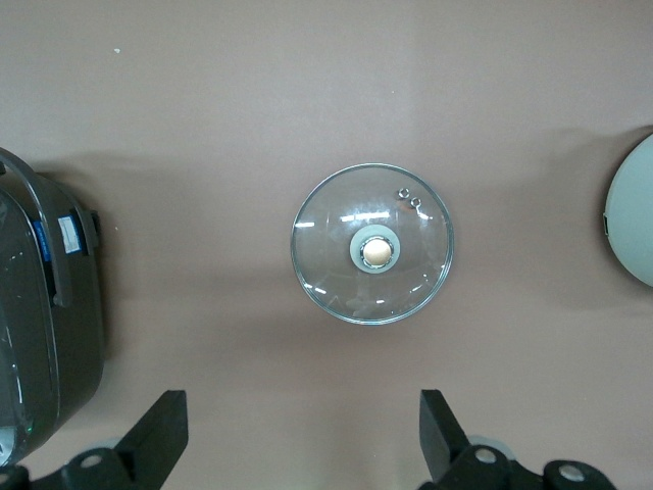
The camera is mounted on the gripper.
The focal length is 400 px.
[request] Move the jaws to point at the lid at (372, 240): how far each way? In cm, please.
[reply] Right 6.8cm, then up 4.2cm
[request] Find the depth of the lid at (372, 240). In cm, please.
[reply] 53.6cm
